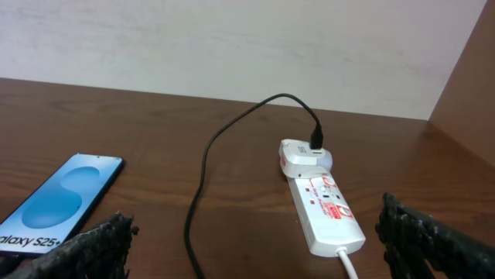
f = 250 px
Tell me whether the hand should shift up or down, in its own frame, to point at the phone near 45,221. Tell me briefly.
Shift down.
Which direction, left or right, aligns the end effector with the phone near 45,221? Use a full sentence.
Relative to my fingers, the phone near 45,221 is on my left.
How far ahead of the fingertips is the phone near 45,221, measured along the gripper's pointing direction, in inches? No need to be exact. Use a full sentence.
For the fingertips to be even with the phone near 45,221, the arm must advance 5 inches.
